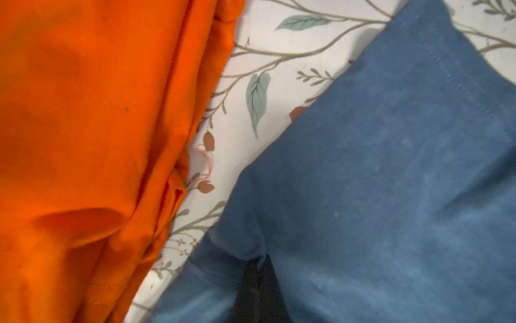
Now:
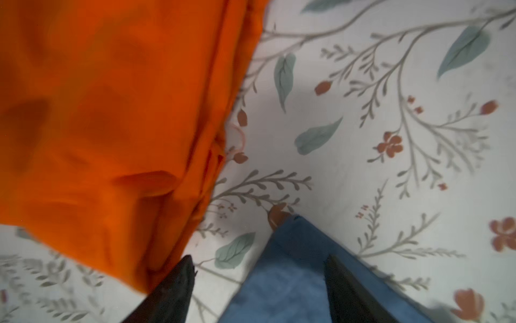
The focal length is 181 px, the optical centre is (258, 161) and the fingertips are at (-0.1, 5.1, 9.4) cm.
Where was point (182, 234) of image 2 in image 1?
[131, 282]
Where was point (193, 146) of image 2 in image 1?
[146, 176]
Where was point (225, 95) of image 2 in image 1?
[187, 118]
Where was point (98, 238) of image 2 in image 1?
[12, 295]
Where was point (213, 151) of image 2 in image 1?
[171, 183]
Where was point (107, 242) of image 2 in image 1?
[24, 300]
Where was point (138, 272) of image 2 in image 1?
out of view
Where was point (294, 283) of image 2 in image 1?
out of view
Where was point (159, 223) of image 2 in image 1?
[99, 269]
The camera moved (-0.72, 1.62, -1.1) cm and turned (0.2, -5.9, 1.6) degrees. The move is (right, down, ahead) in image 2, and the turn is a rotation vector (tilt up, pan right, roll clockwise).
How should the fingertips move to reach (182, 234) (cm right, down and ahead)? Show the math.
Match in image 1: (131, 282)
Lens distortion: small
Without the rotation = (131, 282) rotated by (-0.2, 5.9, -1.6) degrees = (160, 278)
Parallax in y = 278 - 234 = 44 px
Pixels from centre = 278 - 161 = 117 px
Depth = (focal length · move down - pixels from centre · move ahead) / parallax = (181 · 1.62 - 117 · (-1.1)) / 44 = (293.22 - (-128.7)) / 44 = 421.92 / 44 = 9.6 cm
Right of the camera ≈ -4.0 cm
Down from the camera ≈ 3.6 cm
Offset = (right, down, depth) - fingertips = (-4.0, 3.6, 9.6) - (-0.1, 5.1, 9.4) = (-3.9, -1.5, 0.2) cm
Between the fingers? maybe
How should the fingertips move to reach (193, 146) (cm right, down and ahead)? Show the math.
Match in image 1: (146, 176)
Lens distortion: small
Without the rotation = (146, 176) rotated by (-0.2, 5.9, -1.6) degrees = (171, 178)
Parallax in y = 178 - 146 = 32 px
Pixels from centre = 178 - 161 = 17 px
Depth = (focal length · move down - pixels from centre · move ahead) / parallax = (181 · 1.62 - 17 · (-1.1)) / 32 = (293.22 - (-18.7)) / 32 = 311.92 / 32 = 9.7 cm
Right of the camera = (x - centre x) · depth / focal length = (193 - 258) · 9.7 / 181 = -3.5 cm
Down from the camera = (y - centre y) · depth / focal length = (146 - 161) · 9.7 / 181 = -0.8 cm
Offset = (right, down, depth) - fingertips = (-3.5, -0.8, 9.7) - (-0.1, 5.1, 9.4) = (-3.4, -5.9, 0.3) cm
Between the fingers? no
